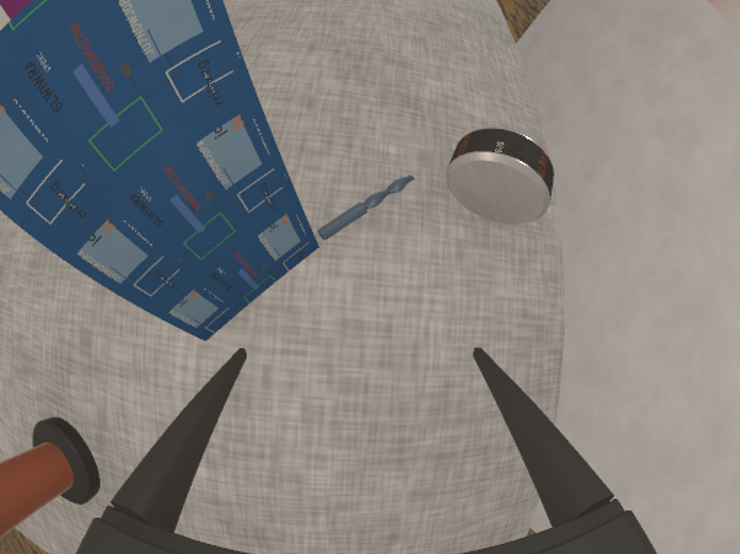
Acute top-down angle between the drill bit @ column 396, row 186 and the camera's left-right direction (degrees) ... 37
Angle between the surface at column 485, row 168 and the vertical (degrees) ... 0
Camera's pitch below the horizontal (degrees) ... 77
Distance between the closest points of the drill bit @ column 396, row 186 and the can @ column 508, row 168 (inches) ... 1.0
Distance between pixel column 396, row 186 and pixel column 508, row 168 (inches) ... 3.6
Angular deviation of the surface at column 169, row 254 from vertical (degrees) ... 23
